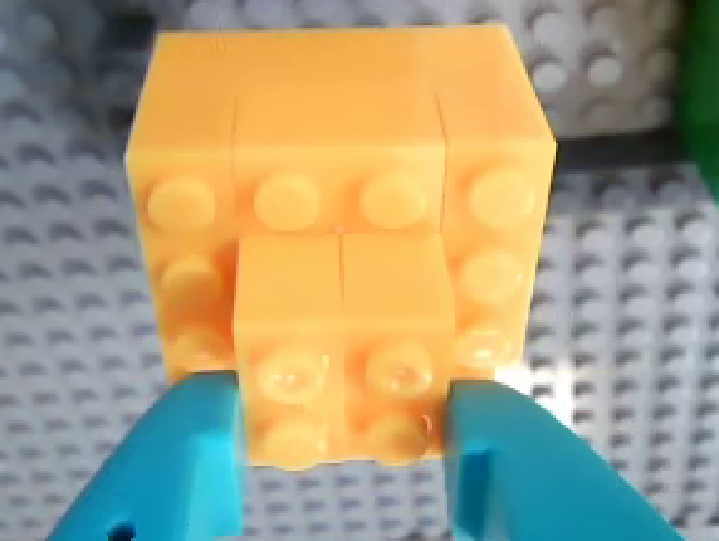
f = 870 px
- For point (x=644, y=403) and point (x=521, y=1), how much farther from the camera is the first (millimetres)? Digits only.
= 53
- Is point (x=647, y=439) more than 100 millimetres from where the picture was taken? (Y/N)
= Y.
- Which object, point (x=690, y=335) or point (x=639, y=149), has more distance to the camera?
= point (x=690, y=335)
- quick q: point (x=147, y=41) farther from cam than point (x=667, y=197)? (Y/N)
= N.
